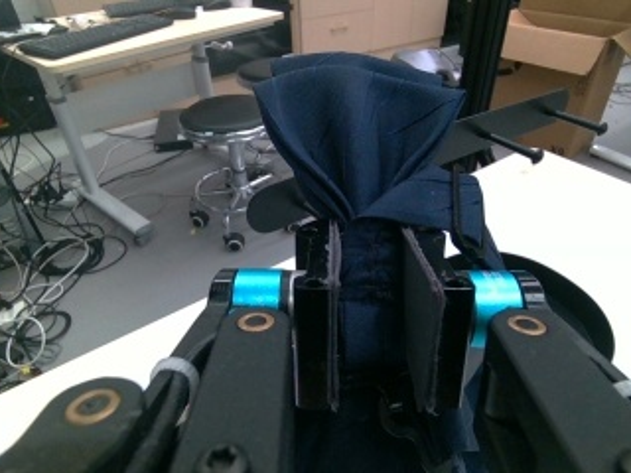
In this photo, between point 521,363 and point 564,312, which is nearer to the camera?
point 521,363

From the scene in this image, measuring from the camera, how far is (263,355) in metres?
0.064

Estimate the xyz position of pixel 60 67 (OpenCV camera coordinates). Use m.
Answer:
(-0.624, -0.412, 1.054)

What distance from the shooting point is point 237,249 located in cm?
149.3

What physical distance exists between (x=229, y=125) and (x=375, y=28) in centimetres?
212.0

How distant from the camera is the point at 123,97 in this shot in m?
1.623

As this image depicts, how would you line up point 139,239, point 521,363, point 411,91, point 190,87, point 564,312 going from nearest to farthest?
point 521,363
point 411,91
point 564,312
point 139,239
point 190,87

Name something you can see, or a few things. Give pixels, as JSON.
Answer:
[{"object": "bunched navy cloth", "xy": [371, 127]}]

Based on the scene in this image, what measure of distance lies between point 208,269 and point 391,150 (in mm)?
1374

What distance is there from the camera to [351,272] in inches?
3.84

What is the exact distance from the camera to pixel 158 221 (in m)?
1.647

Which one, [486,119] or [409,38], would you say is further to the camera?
[409,38]

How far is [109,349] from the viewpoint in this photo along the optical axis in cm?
38.0

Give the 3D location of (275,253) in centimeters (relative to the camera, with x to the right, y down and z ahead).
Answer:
(-13.8, 5.8, 147.5)

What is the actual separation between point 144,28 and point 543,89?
1553 mm

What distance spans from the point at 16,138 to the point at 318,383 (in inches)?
106.03

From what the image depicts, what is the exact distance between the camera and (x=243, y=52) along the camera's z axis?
251.2 cm

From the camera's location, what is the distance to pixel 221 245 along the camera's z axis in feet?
4.979
